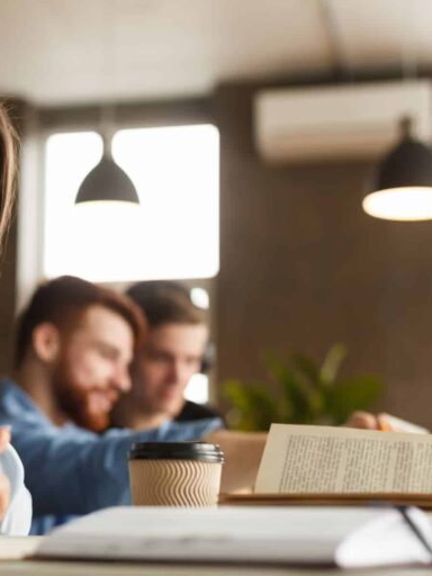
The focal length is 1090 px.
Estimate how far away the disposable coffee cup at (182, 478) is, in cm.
121.0
